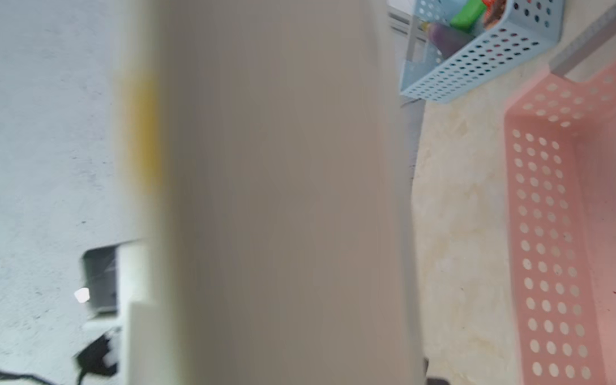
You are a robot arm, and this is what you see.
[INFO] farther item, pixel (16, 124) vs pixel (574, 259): pixel (16, 124)
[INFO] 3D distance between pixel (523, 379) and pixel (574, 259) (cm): 10
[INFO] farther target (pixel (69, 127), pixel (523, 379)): pixel (69, 127)
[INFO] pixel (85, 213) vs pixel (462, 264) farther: pixel (85, 213)
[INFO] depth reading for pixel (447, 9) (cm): 61
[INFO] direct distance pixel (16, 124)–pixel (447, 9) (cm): 66
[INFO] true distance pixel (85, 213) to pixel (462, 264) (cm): 54
